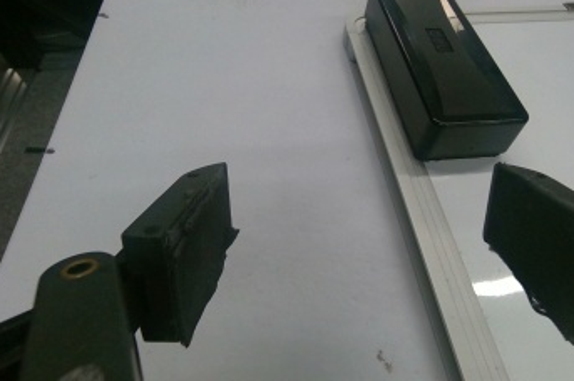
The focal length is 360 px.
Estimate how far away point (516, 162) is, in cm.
19.0
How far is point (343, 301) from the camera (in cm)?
14.9
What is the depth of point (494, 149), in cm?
17.7
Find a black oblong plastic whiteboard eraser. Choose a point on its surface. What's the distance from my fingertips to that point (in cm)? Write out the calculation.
Where the fingertips would meet: pixel (354, 201), depth ≈ 11.2 cm
Black oblong plastic whiteboard eraser: pixel (462, 114), depth ≈ 16.2 cm
Forward = object depth - fingertip depth = 16.2 - 11.2 = 5.0 cm
Right of the fingertips ≈ 5.4 cm
Down from the fingertips ≈ -3.6 cm
Straight-line distance = √(forward² + right² + down²) = √(5.0² + 5.4² + (-3.6)²) = 8.2 cm
